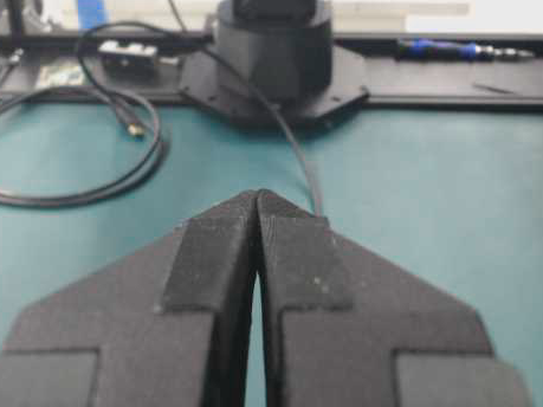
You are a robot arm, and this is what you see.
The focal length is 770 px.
Question: How long would a straight line from the point at x=536, y=309 to the point at x=26, y=116 be? Measure in cm.
Answer: 46.8 cm

Question: Give the 3D distance separating the point at x=46, y=226 and the point at x=101, y=217. Measure in cm.
Answer: 4.1 cm

Question: Work out how far the point at x=101, y=217 is from the camera's viewpoint. Measure in cm.
Answer: 58.5 cm

